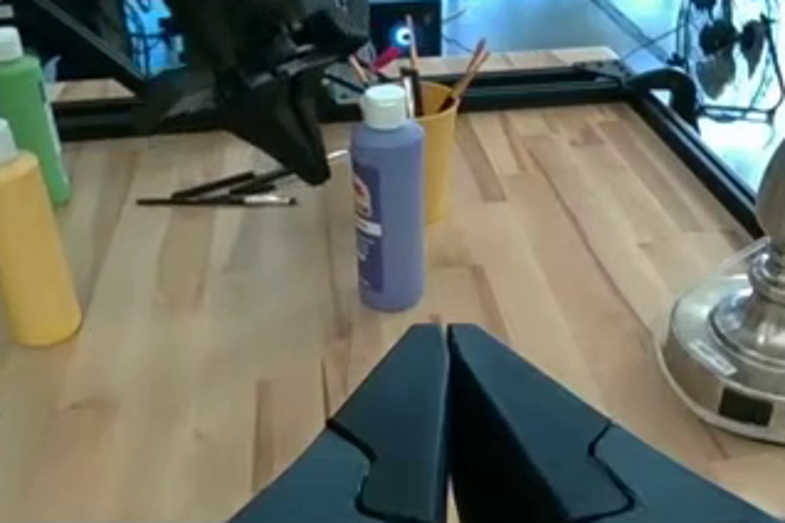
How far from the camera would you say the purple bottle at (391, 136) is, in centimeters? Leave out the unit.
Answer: 52.8
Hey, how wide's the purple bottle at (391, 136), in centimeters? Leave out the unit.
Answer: 4.6
